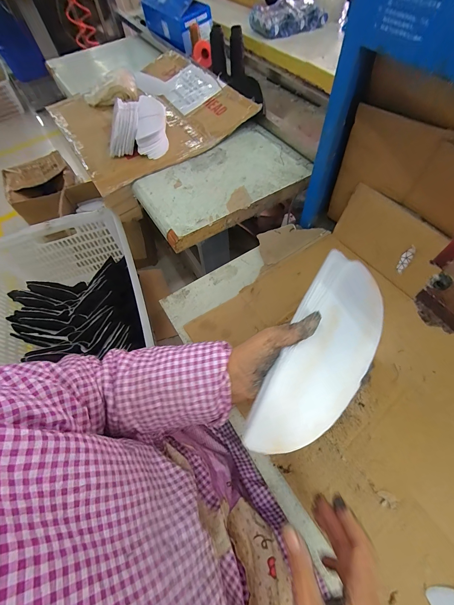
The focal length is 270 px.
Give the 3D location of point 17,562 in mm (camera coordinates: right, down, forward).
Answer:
(-109, 135, 140)

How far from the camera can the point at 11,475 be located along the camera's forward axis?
17.0cm

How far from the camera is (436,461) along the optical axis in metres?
0.39

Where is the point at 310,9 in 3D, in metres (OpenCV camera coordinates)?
(0.269, -0.948, 0.869)

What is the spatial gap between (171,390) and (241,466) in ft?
1.10

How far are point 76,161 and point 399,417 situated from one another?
2.50 metres

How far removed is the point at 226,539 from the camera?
33.2 cm

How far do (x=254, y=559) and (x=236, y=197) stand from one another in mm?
643

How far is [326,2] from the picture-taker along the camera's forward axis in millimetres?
948

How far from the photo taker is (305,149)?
28.17 inches

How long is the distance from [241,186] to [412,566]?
70.4 centimetres

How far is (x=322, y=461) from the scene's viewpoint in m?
0.39

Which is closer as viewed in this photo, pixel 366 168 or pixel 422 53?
pixel 422 53

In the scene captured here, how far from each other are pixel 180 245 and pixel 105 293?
0.944 feet

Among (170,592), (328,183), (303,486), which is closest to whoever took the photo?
(170,592)

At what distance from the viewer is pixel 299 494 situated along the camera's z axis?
0.37m

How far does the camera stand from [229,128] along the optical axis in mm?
719

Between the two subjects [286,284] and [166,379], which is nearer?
[166,379]

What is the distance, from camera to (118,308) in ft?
2.46

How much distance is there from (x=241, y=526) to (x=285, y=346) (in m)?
0.32

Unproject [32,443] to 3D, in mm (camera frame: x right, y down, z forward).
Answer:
(-137, 99, 188)

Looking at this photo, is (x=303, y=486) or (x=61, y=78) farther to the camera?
(x=61, y=78)

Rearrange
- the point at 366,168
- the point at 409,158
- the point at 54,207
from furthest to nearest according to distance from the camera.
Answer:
the point at 54,207, the point at 366,168, the point at 409,158
